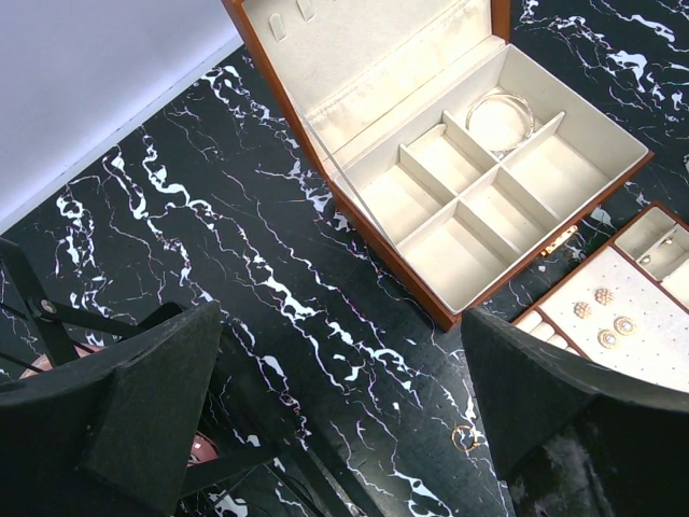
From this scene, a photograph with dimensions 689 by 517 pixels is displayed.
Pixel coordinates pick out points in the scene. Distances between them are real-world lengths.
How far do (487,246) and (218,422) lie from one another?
0.306m

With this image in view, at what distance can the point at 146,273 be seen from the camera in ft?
1.485

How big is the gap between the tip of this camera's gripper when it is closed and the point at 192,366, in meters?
0.052

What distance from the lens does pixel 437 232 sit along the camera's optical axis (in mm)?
417

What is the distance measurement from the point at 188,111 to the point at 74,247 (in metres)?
0.208

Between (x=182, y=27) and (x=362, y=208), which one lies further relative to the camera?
(x=182, y=27)

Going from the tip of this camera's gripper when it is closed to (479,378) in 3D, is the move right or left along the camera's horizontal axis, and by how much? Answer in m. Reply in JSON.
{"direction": "right", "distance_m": 0.043}

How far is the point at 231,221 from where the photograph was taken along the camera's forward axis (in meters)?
0.458

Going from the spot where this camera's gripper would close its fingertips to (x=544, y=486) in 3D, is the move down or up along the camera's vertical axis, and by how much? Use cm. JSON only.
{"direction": "down", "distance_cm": 2.7}

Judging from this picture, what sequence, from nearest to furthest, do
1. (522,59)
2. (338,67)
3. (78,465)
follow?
(78,465) → (338,67) → (522,59)

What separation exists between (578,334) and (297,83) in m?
0.313

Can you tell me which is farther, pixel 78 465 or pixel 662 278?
pixel 662 278

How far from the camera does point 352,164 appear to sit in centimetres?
39.0

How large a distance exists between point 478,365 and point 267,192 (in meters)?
0.373

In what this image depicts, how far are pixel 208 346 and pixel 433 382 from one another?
0.938ft

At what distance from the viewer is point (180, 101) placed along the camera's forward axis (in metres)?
0.517

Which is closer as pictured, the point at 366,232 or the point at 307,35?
the point at 307,35

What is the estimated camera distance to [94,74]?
18.33 inches

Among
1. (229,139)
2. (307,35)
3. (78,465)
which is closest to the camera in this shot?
(78,465)

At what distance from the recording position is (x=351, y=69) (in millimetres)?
350

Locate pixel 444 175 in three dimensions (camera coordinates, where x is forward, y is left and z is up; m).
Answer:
(0.435, -0.102, 0.090)

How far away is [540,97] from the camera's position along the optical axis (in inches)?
16.34

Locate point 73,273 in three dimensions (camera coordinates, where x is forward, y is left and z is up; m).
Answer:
(0.464, 0.304, -0.012)

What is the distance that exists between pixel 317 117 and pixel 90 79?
0.965ft

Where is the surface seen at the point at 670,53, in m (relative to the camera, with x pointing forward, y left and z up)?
(0.448, -0.349, 0.225)

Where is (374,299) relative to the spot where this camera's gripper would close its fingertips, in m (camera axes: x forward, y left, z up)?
(0.262, -0.029, -0.017)

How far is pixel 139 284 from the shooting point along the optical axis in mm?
449
